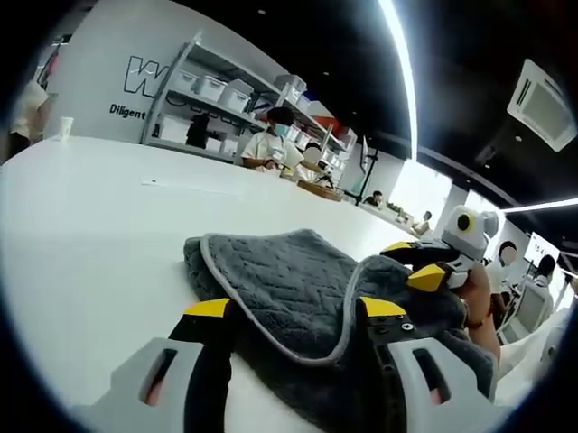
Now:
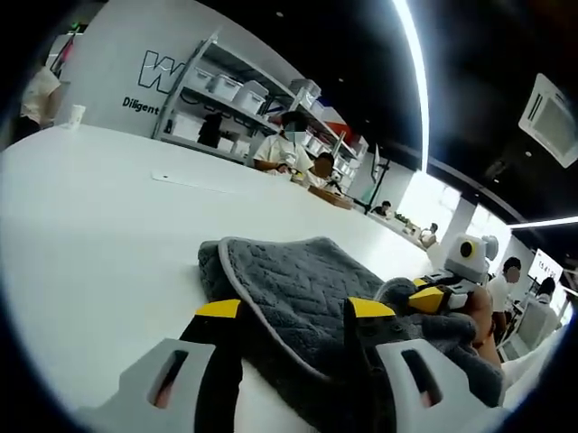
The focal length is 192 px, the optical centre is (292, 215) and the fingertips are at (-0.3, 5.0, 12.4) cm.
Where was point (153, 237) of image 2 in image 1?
[142, 238]
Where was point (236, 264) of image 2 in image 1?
[216, 256]
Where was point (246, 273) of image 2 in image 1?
[226, 265]
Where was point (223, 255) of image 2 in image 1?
[204, 249]
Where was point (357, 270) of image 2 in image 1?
[340, 259]
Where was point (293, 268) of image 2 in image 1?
[273, 259]
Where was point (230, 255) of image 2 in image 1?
[211, 249]
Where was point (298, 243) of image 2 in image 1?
[280, 235]
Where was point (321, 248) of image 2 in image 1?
[303, 240]
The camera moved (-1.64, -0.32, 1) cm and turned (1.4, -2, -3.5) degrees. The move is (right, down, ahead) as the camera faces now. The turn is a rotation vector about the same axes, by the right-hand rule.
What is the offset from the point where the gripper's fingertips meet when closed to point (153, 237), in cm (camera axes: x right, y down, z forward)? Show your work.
Same point in image 1: (142, 238)
Lens distortion: too large to triangulate
Estimated depth ≈ 14.9 cm
Right of the camera ≈ -13.5 cm
Down from the camera ≈ 2.1 cm
Offset = (right, down, depth) - fingertips = (-13.5, 2.1, 14.9) - (-0.3, 5.0, 12.4) = (-13.2, -2.9, 2.5) cm
Is that point where the fingertips would close? no
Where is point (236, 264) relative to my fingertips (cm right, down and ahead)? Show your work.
Same point in image 1: (216, 256)
Lens distortion: too large to triangulate
Estimated depth ≈ 13.7 cm
Right of the camera ≈ -4.2 cm
Down from the camera ≈ 3.7 cm
Offset = (right, down, depth) - fingertips = (-4.2, 3.7, 13.7) - (-0.3, 5.0, 12.4) = (-3.9, -1.3, 1.3) cm
Is that point where the fingertips would close? maybe
